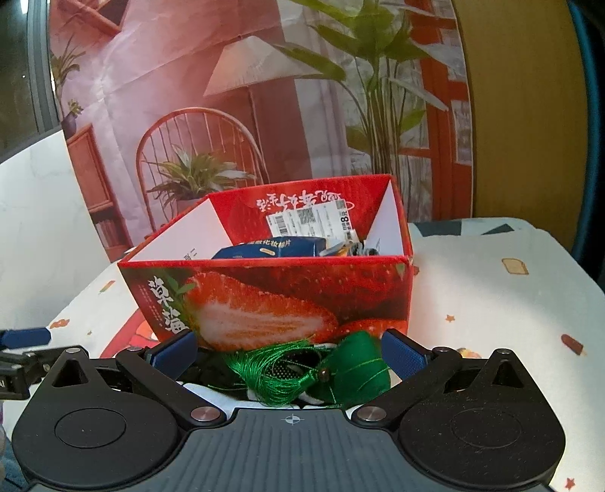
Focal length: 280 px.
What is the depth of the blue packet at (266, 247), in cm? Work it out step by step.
Actual size ≈ 13.2 cm
Edge pixels: (222, 248), (325, 246)
Apparent size = sqrt((325 - 222)^2 + (248 - 246)^2) = 103 px
Depth = focal length * actual size / apparent size = 280 * 13.2 / 103 = 35.9 cm
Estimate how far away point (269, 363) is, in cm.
22.4
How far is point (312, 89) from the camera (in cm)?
53.2
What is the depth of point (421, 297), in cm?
33.0
